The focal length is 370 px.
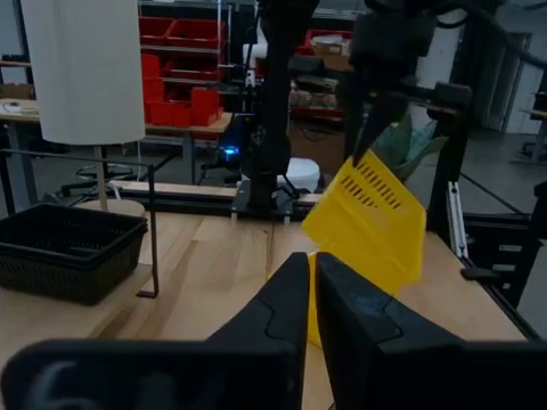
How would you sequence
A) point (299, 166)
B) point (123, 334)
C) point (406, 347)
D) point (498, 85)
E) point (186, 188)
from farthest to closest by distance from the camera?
point (498, 85), point (299, 166), point (186, 188), point (123, 334), point (406, 347)

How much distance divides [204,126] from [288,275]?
2.157m

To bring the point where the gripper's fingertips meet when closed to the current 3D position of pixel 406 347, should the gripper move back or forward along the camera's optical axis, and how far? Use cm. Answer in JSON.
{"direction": "back", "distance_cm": 5.3}

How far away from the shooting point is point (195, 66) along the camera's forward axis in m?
3.499

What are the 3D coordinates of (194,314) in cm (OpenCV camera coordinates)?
(-10.0, 13.9, 46.7)

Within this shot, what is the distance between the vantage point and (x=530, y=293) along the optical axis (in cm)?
213.0

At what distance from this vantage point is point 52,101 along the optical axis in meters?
0.549

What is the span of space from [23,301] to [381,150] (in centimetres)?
55.4

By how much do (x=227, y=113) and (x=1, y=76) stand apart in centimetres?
246.7

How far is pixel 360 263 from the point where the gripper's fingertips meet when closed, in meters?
0.279

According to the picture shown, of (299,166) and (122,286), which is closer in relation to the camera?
(122,286)

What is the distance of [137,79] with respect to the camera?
610 mm

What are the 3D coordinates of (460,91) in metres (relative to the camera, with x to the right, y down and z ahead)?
(0.178, -0.108, 0.344)

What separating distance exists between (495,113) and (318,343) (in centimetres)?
570.6

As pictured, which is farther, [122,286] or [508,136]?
[508,136]

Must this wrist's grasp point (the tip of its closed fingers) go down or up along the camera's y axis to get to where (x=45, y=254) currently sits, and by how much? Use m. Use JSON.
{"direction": "down", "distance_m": 0.029}

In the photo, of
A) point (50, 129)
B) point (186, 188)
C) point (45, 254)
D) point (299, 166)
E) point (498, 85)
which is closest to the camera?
point (45, 254)

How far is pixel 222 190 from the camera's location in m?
0.872

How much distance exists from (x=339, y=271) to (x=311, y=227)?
286 millimetres

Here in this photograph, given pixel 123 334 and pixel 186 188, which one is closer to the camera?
pixel 123 334

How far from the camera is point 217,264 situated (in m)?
0.586

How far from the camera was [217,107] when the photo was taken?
2.352 m

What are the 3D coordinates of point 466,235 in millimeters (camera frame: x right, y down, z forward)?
(402, 63, 753)

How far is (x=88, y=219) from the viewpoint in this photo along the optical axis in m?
0.472

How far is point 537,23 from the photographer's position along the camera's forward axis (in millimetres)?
4584

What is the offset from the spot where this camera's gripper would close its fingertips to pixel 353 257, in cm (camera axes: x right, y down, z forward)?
(6.9, 3.4, 26.5)

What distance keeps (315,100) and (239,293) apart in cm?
204.8
